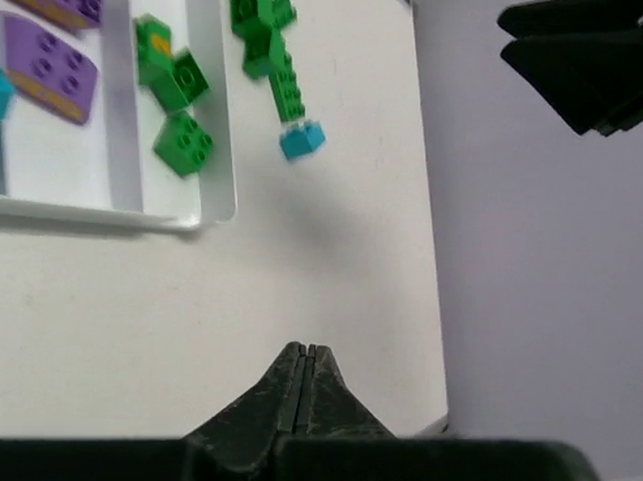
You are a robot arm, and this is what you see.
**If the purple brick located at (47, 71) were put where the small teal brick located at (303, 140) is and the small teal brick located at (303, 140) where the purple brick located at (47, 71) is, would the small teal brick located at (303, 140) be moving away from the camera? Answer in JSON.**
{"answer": "no"}

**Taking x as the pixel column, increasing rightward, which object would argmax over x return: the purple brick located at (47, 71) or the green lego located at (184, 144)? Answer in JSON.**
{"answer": "the green lego"}

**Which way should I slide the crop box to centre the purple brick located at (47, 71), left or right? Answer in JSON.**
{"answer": "left"}

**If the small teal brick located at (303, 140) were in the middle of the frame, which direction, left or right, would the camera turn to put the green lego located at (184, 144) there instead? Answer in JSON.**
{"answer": "left"}

